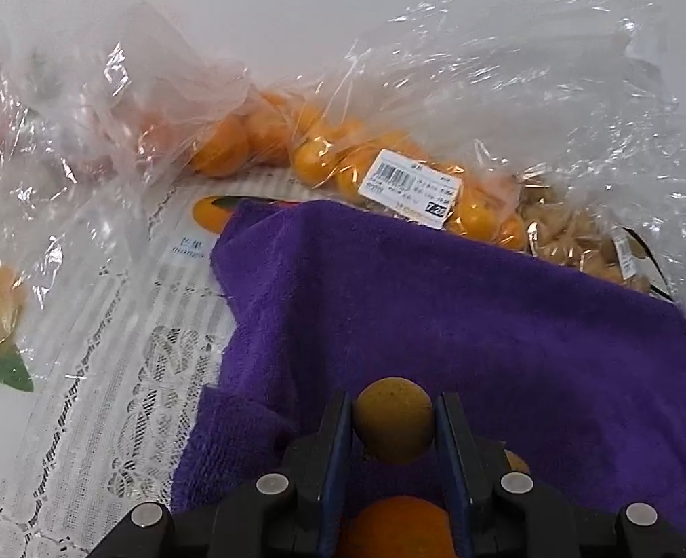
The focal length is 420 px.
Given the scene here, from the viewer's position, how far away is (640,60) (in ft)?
0.86

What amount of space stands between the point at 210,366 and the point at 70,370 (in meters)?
0.06

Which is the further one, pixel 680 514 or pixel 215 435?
pixel 680 514

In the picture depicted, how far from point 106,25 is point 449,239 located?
0.19 m

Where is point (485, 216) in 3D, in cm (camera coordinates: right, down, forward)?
(9.0, -4.0, 25.2)

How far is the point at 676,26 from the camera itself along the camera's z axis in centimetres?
23.2

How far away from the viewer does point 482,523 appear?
66mm

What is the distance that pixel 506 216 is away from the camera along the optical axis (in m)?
0.26

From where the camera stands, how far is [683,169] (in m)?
0.24

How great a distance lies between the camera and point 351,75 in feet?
0.87

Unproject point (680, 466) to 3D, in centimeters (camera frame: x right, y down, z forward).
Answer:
(18.7, 10.5, 15.9)

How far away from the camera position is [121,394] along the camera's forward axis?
138 mm

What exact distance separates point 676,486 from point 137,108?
13.55 inches

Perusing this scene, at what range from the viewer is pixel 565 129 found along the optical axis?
277 millimetres

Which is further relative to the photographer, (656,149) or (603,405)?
(656,149)

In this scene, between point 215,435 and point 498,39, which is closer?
point 215,435

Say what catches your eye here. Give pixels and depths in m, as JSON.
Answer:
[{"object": "small yellow-brown citrus", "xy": [392, 425], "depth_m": 0.110}, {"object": "purple towel", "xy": [466, 316], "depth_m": 0.206}]

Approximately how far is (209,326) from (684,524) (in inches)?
10.11
